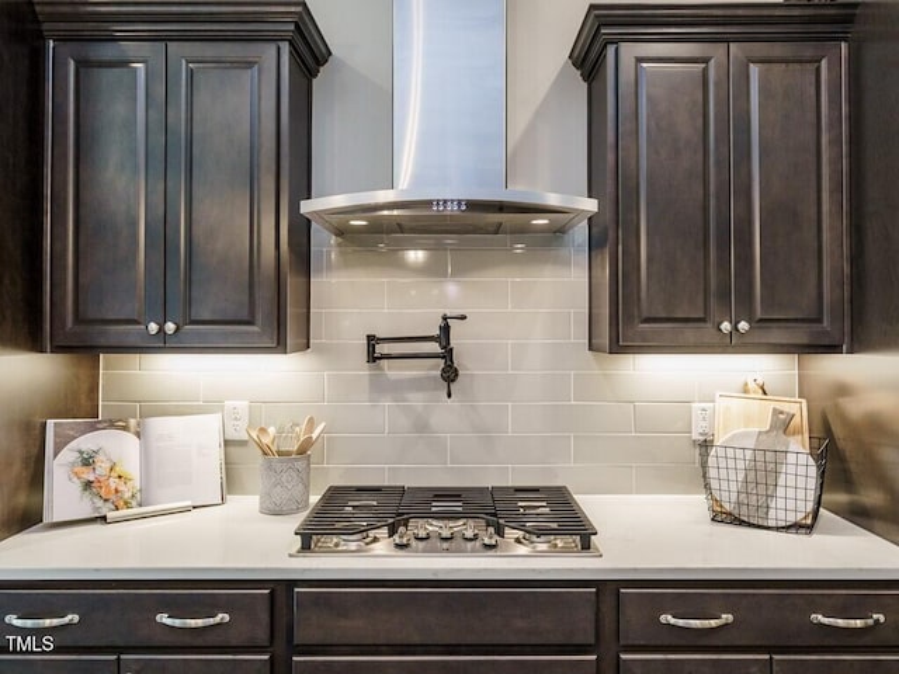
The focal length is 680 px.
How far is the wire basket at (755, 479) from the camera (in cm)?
187.4
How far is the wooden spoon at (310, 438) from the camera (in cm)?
206.4
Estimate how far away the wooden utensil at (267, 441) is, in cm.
203.1
